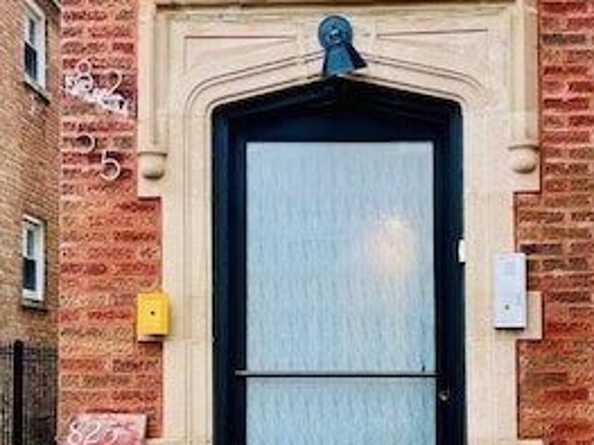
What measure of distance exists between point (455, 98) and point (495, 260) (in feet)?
2.62

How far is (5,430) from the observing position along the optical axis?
348 inches

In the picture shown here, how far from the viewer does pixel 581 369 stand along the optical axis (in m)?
4.03

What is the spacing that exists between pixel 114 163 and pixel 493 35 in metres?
1.91

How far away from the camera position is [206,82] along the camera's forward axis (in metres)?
4.35

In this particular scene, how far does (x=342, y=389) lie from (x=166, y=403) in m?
0.84

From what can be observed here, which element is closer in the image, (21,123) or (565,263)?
(565,263)

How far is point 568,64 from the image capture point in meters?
4.25

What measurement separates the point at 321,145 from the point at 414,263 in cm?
73

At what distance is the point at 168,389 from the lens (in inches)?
163

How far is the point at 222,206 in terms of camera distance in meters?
4.36

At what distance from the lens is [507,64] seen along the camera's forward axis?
167 inches

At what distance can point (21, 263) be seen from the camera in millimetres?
11555

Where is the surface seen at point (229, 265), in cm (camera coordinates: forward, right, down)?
(433, -33, 21)

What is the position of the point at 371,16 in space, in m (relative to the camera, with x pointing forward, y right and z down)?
(4.35, 0.36, -0.97)

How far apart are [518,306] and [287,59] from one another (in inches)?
62.7

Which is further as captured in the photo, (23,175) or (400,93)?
(23,175)

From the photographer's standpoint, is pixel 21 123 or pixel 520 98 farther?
pixel 21 123

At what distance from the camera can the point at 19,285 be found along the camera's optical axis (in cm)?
1142

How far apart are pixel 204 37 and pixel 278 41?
361 millimetres

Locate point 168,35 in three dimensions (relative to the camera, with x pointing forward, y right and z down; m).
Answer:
(4.41, -0.62, -0.90)
